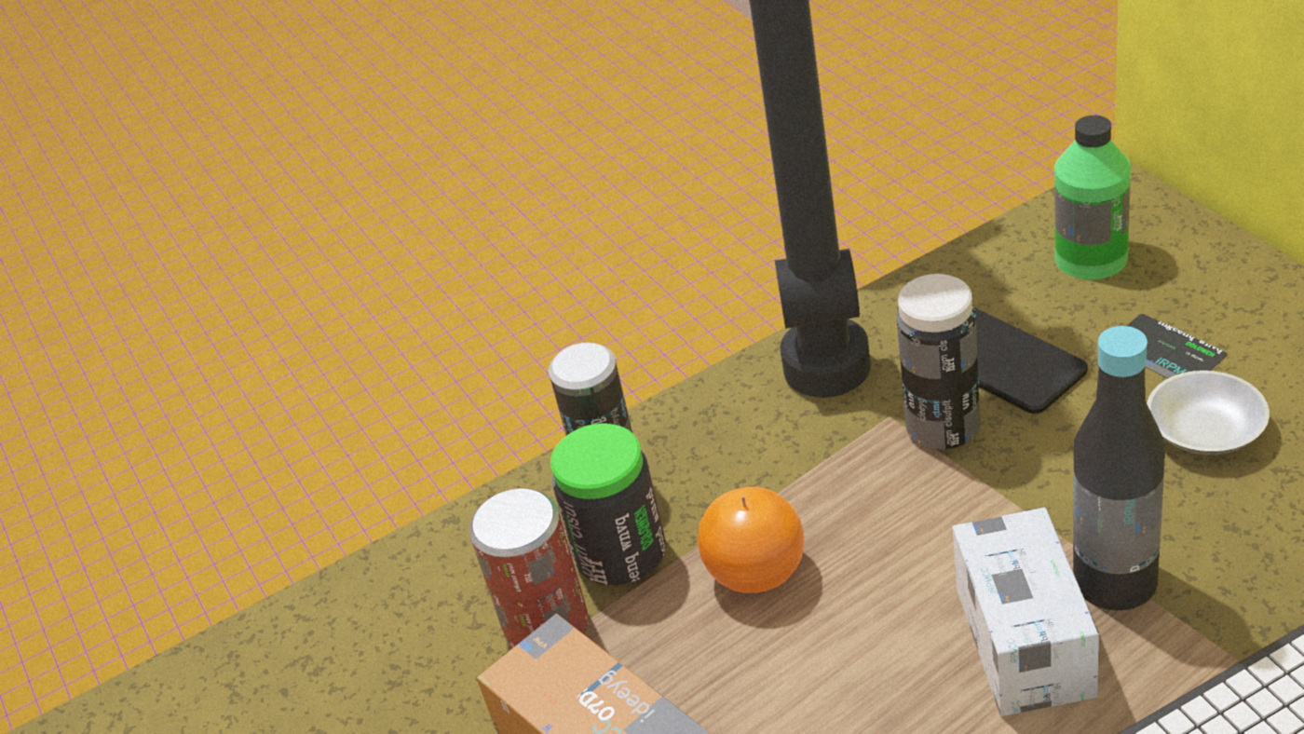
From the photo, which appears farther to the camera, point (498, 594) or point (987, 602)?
point (498, 594)

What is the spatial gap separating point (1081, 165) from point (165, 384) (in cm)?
209.8

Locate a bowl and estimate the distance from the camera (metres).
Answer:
(1208,412), 1.313 metres

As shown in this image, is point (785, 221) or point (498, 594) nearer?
point (498, 594)

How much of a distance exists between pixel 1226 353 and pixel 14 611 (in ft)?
6.694

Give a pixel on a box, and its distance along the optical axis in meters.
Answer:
(1025,612), 1.110 meters

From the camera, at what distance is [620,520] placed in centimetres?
123.0

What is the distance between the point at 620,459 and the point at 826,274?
0.812ft

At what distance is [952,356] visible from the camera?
1262 millimetres

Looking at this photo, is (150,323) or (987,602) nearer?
(987,602)

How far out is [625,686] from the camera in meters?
1.112

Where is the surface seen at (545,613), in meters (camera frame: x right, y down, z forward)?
(-0.078, 0.180, 1.203)

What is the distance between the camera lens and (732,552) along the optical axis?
3.964 feet

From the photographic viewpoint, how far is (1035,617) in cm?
110.6

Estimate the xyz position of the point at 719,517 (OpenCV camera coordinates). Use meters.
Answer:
(0.050, 0.111, 1.221)

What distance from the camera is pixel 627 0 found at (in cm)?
386.6

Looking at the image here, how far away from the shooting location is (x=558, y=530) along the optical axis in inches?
46.39

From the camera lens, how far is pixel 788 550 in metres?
1.214

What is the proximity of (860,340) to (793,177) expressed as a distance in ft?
0.592
